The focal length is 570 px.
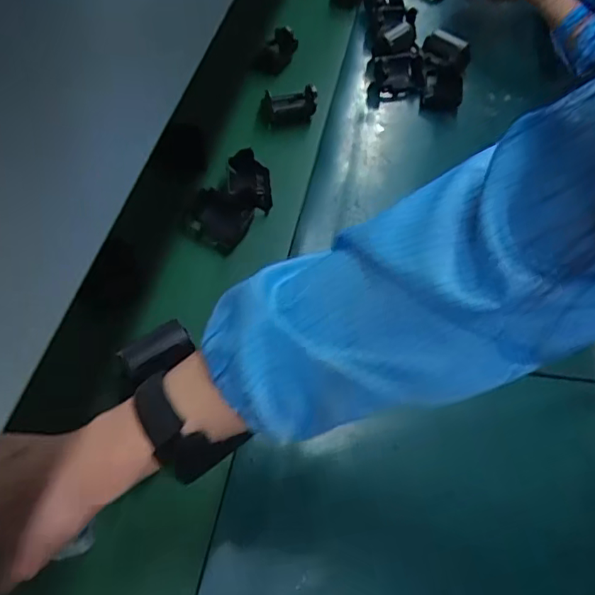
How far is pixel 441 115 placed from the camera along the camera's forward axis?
80.4cm

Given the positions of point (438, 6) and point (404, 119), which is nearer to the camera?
point (404, 119)

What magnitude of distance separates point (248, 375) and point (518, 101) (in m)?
0.739

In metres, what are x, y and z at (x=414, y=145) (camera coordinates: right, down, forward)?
(0.161, -0.209, 0.781)

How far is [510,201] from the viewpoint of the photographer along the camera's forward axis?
280mm

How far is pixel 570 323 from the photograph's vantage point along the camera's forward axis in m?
0.302

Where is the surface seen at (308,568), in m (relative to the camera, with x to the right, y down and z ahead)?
(0.009, 0.212, 0.444)

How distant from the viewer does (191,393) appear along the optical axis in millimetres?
350

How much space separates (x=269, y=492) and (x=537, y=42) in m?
0.869

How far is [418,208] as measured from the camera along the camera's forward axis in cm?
31.8

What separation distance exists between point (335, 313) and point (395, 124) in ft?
1.733

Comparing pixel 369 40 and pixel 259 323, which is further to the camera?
pixel 369 40

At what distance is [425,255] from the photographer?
0.301 m

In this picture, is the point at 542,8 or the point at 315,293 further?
the point at 542,8

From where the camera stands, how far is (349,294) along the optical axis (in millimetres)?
323

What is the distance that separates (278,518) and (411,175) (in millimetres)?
496

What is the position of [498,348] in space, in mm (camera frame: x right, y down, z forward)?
(110, 28, 312)

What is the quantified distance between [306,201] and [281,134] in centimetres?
13.4

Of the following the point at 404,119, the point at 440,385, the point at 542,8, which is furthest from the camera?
the point at 542,8

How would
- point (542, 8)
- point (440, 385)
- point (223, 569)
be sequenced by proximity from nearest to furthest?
1. point (440, 385)
2. point (223, 569)
3. point (542, 8)

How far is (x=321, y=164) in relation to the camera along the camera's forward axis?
0.709 metres

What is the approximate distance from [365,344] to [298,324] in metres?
0.040

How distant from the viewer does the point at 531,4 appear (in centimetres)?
93.3
